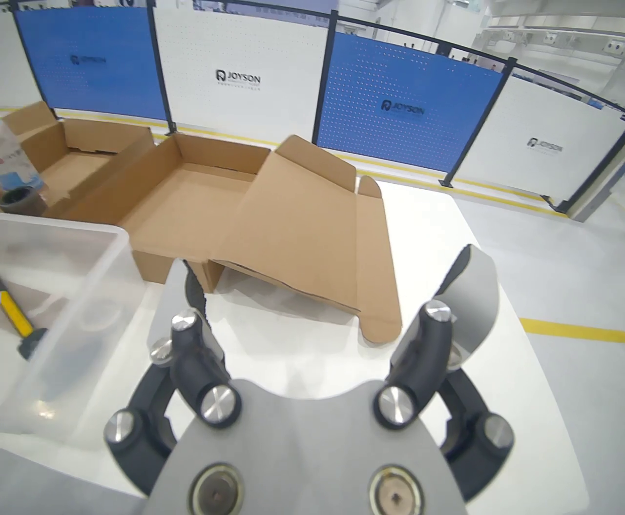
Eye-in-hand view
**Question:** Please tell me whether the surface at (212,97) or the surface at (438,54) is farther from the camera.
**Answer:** The surface at (212,97).

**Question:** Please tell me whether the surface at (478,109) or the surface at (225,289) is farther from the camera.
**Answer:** The surface at (478,109).

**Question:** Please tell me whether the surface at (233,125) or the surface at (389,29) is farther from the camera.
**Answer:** The surface at (233,125).

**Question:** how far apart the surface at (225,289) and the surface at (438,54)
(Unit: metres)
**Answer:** 2.47 m.

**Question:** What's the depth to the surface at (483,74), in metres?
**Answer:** 1.82 m.

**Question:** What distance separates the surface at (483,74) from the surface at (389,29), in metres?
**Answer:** 0.86 m.

